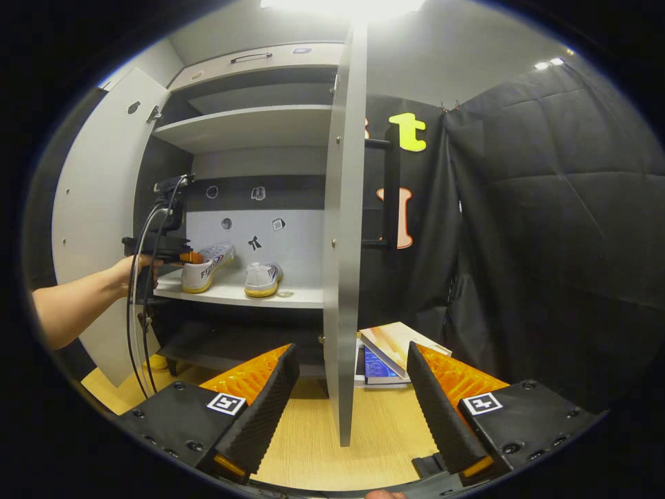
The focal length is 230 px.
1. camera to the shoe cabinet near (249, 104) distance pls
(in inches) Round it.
21
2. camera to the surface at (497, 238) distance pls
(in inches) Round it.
26
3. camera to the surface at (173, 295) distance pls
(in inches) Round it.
15
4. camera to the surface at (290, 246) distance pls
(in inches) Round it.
26
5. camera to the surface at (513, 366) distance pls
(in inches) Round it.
20
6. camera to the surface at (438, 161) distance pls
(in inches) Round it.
36
